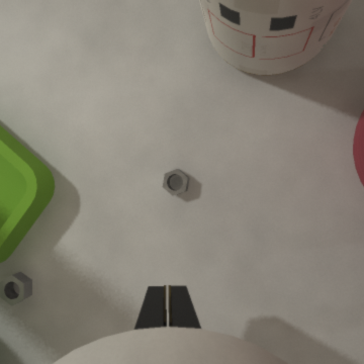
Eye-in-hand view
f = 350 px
Relative to the camera, the nut at <170, 188> sits at a depth of 188 millimeters.
The camera is separated from the surface at <69, 255> by 205 millimeters.
The segment joining the surface at <69, 255> and the nut at <170, 188> has a length of 75 millimeters.
The z-distance from the camera to the surface at <199, 108> is 191 millimeters.
Looking at the surface at <16, 44> and the surface at <290, 218>, what sits nearer the lens is the surface at <290, 218>.
The distance from the camera to the surface at <195, 205> is 191 millimeters.
